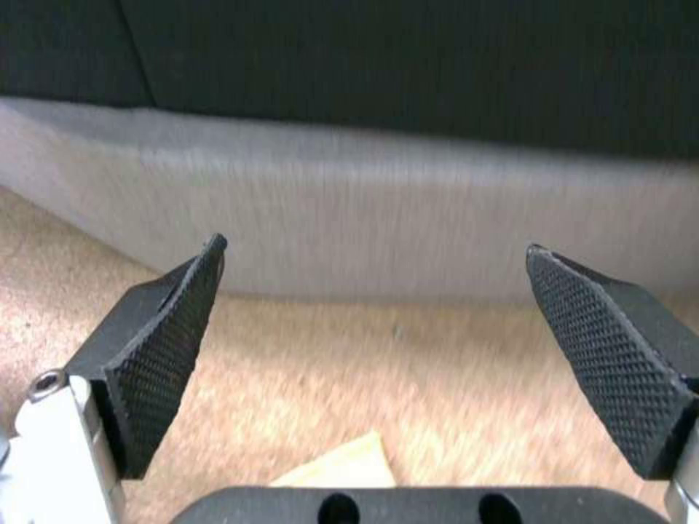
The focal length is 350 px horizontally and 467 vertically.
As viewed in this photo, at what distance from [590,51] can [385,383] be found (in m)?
0.30

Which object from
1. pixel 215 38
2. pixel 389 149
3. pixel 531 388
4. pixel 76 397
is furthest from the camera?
pixel 531 388

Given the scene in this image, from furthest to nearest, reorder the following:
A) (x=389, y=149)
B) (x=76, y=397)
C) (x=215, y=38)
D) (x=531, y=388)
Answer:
(x=531, y=388) → (x=389, y=149) → (x=215, y=38) → (x=76, y=397)

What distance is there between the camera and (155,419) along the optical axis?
0.08 m

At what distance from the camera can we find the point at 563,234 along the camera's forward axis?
35.4 centimetres

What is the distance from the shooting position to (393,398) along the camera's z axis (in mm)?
402

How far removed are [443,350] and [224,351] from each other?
26.7 centimetres

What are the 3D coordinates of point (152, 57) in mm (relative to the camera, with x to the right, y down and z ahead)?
(-151, -117, 268)

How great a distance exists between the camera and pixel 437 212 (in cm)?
35.5

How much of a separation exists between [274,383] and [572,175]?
34.3 cm

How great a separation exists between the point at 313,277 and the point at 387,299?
0.10 meters

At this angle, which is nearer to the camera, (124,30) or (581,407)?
(124,30)

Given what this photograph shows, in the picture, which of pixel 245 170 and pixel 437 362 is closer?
pixel 245 170

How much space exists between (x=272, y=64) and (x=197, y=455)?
306 mm

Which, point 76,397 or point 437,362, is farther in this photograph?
point 437,362

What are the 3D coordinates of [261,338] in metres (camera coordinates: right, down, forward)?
(-0.111, 0.071, 0.442)

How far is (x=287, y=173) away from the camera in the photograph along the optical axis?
0.33 metres

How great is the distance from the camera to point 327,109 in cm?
28.1

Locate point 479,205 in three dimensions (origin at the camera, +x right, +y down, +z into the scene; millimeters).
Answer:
(127, -41, 346)

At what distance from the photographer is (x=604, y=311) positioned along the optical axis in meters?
0.09

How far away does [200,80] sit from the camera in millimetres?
274

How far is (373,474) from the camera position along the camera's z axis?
1.127ft

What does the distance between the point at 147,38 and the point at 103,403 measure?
261mm
